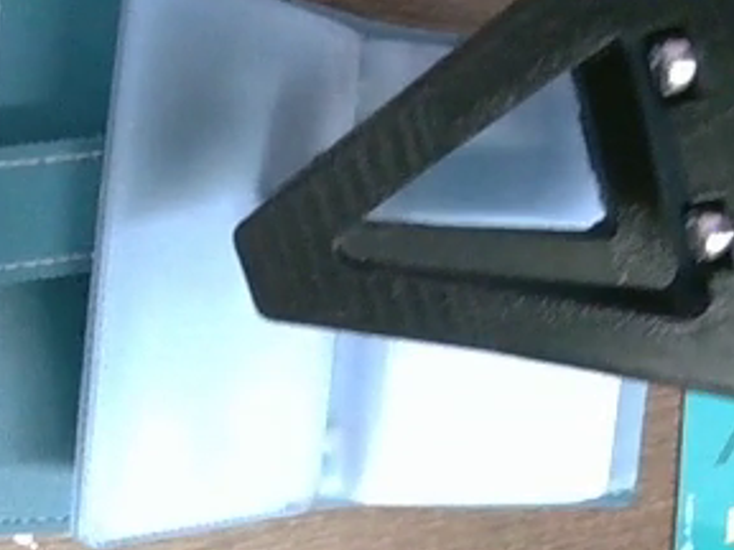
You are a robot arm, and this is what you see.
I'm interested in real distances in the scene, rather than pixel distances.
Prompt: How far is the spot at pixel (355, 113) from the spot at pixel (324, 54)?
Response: around 1.4 centimetres

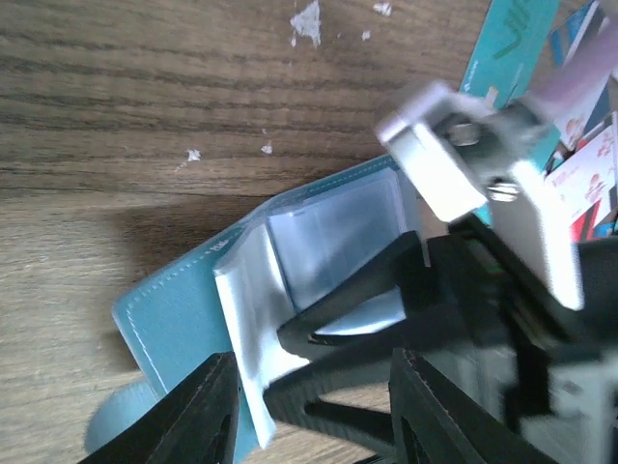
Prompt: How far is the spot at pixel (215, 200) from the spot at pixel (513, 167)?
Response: around 11.7 centimetres

